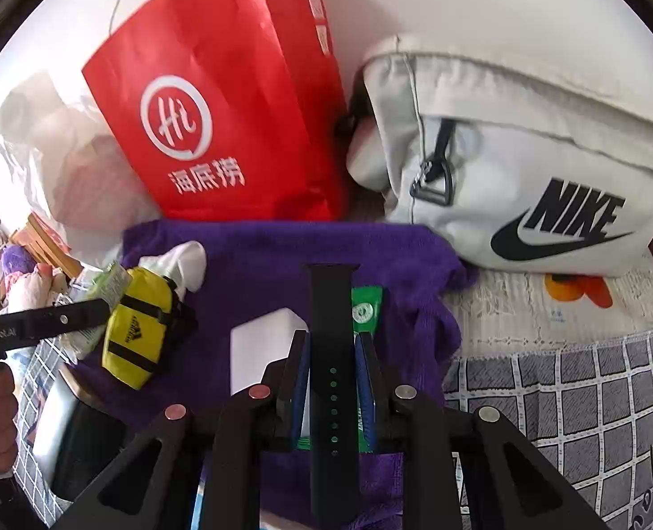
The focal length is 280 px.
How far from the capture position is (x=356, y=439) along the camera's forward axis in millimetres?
86

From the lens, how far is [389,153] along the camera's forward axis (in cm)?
19.4

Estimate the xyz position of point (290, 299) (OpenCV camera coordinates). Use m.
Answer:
(-0.030, 0.029, 0.226)

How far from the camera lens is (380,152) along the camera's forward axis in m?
0.204

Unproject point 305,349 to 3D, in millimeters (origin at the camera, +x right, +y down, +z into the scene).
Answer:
(-8, 32, 101)

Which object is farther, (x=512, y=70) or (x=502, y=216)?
(x=502, y=216)

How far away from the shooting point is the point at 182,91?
0.165 m

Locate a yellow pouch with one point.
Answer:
[141, 336]

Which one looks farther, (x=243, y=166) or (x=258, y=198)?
(x=258, y=198)

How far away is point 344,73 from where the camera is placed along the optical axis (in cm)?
23.3

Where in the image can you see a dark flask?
(73, 430)

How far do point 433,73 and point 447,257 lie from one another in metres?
0.126

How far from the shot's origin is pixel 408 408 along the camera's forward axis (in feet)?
0.214

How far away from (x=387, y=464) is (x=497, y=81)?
0.231m

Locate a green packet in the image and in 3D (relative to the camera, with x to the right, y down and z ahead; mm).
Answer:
(366, 307), at (30, 31, 202)

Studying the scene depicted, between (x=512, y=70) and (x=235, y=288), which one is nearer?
(x=512, y=70)

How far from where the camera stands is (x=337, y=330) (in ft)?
0.378

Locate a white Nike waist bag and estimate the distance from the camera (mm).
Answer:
(527, 166), 136 mm

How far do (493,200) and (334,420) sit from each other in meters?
0.166

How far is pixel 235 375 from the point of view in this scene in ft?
0.524

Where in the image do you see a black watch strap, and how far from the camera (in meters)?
[332, 349], 0.109 meters

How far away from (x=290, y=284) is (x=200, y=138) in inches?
5.96
